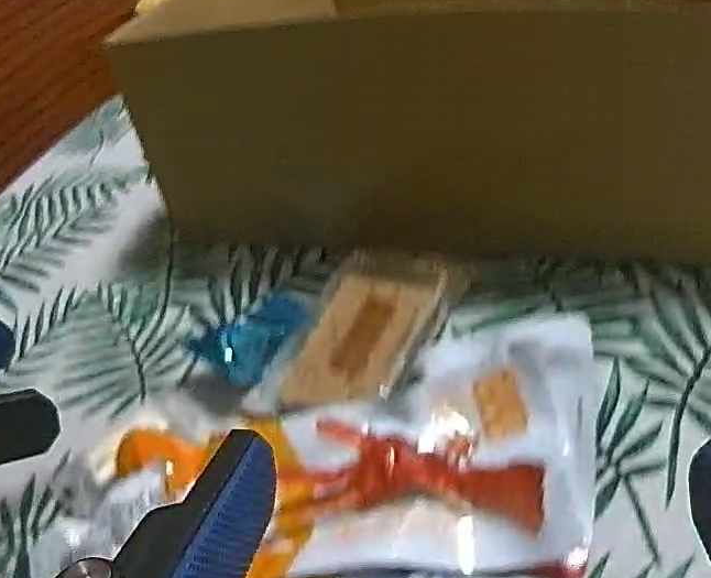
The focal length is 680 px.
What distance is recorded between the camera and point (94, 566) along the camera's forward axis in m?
0.083

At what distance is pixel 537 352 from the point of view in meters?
0.215

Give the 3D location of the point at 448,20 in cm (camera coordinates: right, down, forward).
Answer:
(3.1, -9.6, 22.8)

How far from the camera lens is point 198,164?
12.84 inches

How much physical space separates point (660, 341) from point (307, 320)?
5.61 inches

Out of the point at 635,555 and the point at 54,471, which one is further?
the point at 54,471

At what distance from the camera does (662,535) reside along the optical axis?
19.0cm

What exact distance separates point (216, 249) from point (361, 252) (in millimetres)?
102

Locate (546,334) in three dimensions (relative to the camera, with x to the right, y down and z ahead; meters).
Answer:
(0.064, 0.015, 0.221)

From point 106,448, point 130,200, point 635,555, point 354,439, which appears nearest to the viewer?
point 635,555

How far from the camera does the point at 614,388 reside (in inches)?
9.34

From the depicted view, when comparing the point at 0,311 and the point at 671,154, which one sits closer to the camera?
the point at 671,154

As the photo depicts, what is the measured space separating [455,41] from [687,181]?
0.349ft

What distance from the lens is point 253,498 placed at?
11.1cm

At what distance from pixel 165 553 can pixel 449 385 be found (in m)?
0.147

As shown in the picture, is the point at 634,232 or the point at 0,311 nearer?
the point at 634,232

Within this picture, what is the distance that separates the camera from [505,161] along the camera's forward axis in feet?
0.869

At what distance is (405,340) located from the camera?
256mm

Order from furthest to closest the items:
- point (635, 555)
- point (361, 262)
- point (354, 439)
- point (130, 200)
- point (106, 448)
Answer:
point (130, 200)
point (361, 262)
point (106, 448)
point (354, 439)
point (635, 555)

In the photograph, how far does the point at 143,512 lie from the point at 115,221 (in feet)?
0.803

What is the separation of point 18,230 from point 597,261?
381 millimetres

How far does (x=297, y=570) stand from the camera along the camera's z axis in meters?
0.195

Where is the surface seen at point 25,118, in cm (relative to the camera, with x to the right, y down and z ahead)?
(-49.6, -24.0, 89.7)
